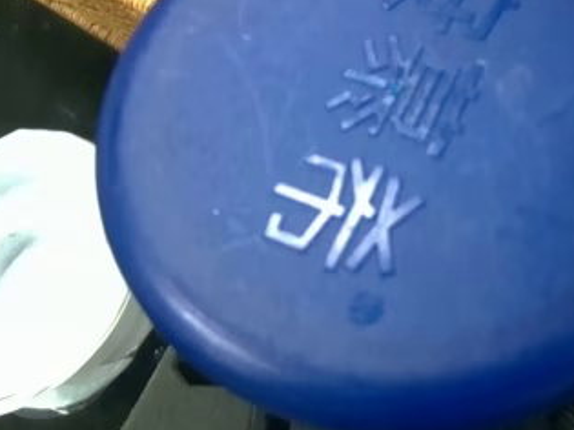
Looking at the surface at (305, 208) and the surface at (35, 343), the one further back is the surface at (35, 343).
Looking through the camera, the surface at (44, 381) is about 19.7 cm away.
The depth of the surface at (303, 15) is 6.4 cm.
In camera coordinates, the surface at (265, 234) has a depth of 5.7 cm.
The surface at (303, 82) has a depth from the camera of 6.1 cm.
